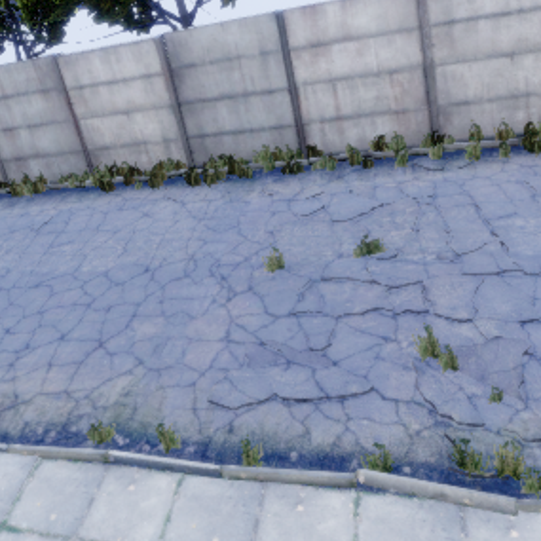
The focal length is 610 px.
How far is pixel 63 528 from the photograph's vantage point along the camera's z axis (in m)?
7.35

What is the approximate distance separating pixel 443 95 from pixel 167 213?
267 inches

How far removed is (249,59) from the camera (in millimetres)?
14181

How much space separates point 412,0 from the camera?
42.5ft

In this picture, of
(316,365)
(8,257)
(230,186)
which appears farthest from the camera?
(230,186)

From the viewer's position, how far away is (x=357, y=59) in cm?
1383

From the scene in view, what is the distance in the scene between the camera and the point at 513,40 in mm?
13177

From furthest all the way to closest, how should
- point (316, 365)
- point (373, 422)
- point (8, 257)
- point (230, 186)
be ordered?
point (230, 186), point (8, 257), point (316, 365), point (373, 422)

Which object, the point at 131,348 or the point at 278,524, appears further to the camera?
the point at 131,348

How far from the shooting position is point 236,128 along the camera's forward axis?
15.2 metres

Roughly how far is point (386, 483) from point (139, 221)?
8511mm

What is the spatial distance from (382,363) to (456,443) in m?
1.51

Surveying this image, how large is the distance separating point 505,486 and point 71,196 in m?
12.4

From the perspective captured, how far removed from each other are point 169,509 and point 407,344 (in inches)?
152

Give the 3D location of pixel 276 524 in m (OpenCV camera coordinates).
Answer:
(-0.03, 2.56, 7.12)

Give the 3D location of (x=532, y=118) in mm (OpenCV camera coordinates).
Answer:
(5607, -3458, 14063)

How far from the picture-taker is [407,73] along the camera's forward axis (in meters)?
13.9

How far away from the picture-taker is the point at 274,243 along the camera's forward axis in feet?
39.6

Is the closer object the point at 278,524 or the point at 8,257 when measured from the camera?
the point at 278,524

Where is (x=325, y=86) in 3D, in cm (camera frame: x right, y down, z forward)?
(128, -443, 1430)

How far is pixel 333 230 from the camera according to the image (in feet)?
39.5

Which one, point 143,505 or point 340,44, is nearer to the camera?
point 143,505

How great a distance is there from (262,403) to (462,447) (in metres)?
2.38
